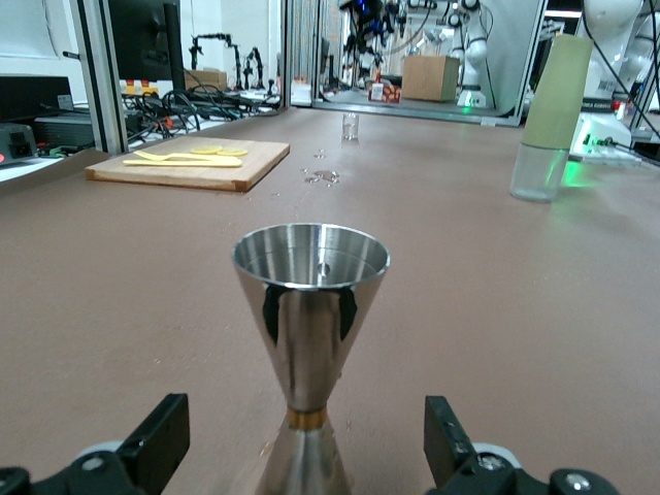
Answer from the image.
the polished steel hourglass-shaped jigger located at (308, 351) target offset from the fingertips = right by 3 millimeters; up by 37 millimeters; back by 44 millimeters
